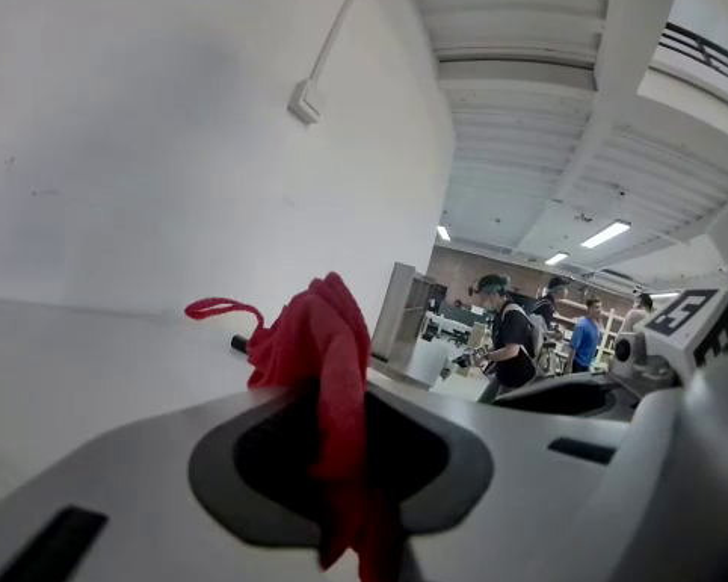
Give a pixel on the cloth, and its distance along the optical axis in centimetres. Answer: (328, 349), 9.8 cm
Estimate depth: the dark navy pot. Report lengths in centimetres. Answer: Not in this picture.
